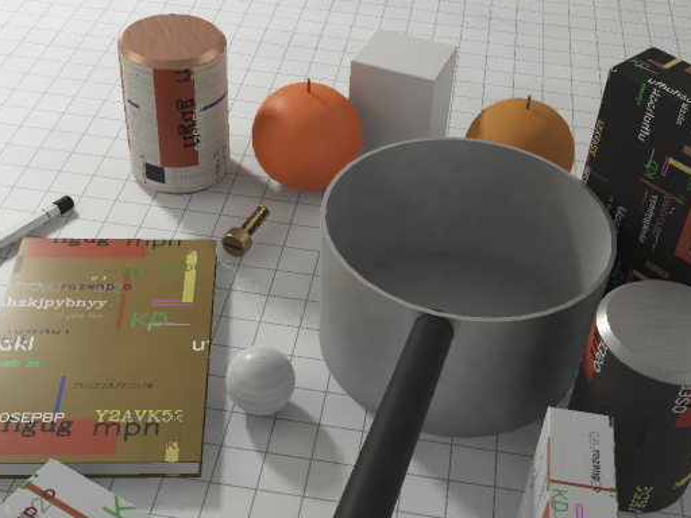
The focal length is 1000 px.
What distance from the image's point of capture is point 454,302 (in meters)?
0.654

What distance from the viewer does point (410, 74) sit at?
2.350ft

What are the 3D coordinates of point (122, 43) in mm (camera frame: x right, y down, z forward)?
(-150, -145, 679)

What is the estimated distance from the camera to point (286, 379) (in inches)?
22.01

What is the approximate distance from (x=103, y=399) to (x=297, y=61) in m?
0.428

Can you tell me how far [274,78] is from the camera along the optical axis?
867 millimetres

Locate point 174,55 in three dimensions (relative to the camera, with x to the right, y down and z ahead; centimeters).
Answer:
(-11.3, -13.5, 66.8)

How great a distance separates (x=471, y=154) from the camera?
0.642 meters

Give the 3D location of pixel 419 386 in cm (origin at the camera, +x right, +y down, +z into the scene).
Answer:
(3.4, 5.9, 45.9)

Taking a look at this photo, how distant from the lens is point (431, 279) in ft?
2.199

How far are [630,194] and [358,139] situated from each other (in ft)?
0.700

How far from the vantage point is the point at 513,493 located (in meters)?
0.544

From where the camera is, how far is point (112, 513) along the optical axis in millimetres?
489

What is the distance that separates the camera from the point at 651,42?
0.956 meters
